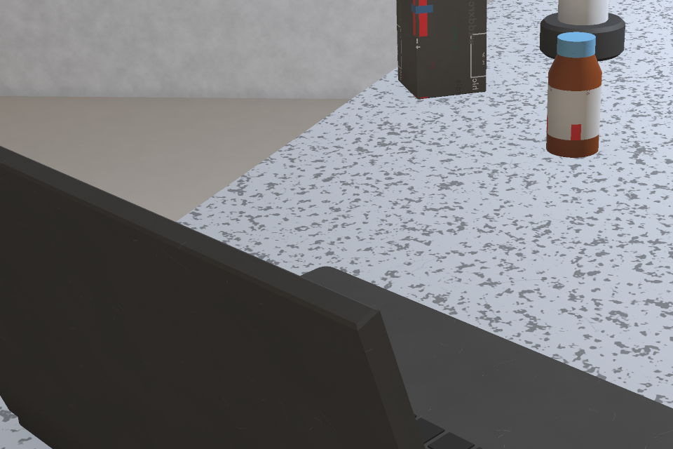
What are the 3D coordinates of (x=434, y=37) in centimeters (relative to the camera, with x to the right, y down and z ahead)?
(9.1, -17.4, 109.9)

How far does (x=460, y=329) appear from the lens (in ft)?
2.227

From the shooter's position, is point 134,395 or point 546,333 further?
point 546,333

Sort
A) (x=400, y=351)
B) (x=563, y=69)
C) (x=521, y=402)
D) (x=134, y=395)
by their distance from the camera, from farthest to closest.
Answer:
(x=563, y=69)
(x=400, y=351)
(x=521, y=402)
(x=134, y=395)

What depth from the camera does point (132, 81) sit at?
3.608m

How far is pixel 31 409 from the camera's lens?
0.586 meters

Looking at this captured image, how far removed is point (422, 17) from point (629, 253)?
0.384m

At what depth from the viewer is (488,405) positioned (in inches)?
23.78

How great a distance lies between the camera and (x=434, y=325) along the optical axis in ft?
2.246

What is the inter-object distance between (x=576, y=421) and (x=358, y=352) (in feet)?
1.076

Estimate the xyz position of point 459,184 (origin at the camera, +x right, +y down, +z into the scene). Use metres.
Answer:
(0.095, -0.031, 0.916)

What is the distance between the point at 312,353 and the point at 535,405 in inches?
12.59

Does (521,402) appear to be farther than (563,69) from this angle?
No

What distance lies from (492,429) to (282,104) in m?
2.954

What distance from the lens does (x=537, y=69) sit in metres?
1.195

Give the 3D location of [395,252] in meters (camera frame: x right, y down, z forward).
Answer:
(0.040, 0.019, 0.806)

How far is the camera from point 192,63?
3553 mm

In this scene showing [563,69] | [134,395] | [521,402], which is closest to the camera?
[134,395]

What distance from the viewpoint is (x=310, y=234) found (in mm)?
841

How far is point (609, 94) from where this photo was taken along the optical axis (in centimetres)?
110.9

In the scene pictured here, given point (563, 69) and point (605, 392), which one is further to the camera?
point (563, 69)

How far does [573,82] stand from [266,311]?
67.0cm

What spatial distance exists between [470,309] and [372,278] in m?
0.076
